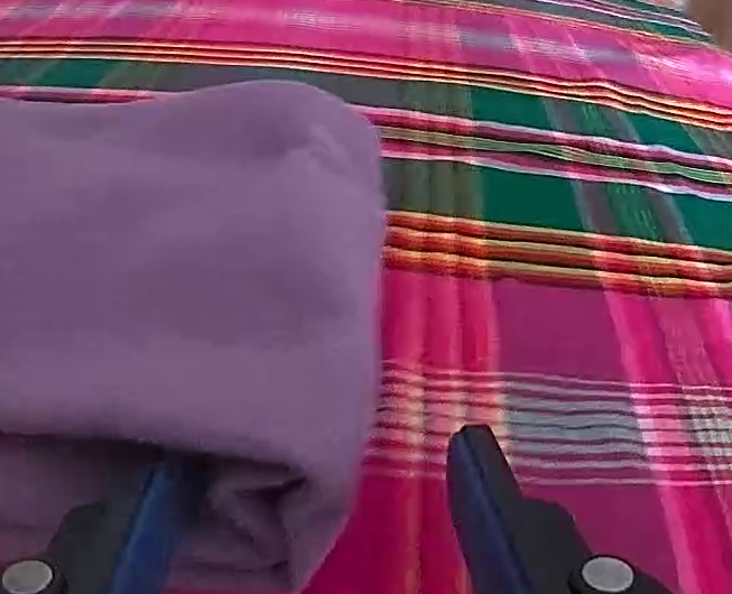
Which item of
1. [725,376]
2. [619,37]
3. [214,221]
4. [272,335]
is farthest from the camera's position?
[619,37]

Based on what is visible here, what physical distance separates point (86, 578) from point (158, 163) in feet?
0.403

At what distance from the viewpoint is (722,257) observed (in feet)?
0.734

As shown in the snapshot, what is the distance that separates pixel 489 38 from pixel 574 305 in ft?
0.776

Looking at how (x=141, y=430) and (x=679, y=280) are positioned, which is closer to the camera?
(x=141, y=430)

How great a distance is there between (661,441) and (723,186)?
0.160 meters

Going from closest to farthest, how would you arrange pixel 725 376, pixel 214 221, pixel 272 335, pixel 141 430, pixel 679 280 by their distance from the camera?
pixel 141 430 < pixel 272 335 < pixel 214 221 < pixel 725 376 < pixel 679 280

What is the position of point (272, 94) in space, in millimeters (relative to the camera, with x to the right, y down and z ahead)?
(-27, -58, 192)

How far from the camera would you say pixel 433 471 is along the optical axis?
0.146 metres

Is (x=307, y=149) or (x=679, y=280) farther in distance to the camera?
(x=679, y=280)

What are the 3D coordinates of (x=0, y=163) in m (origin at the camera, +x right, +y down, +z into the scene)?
(-0.099, -0.036, 0.166)

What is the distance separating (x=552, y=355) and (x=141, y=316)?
4.14 inches

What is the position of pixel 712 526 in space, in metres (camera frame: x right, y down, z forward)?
(0.080, 0.053, 0.138)

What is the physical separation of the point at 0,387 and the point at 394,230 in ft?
0.433

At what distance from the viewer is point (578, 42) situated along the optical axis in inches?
15.40

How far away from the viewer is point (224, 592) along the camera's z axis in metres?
0.117

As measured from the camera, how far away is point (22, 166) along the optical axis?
0.165m

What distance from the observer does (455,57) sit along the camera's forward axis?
1.126 ft

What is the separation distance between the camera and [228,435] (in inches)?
4.24

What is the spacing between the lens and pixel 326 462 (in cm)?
11.1

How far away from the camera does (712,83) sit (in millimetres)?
366

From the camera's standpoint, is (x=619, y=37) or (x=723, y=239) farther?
(x=619, y=37)

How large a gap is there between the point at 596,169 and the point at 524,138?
0.034 m
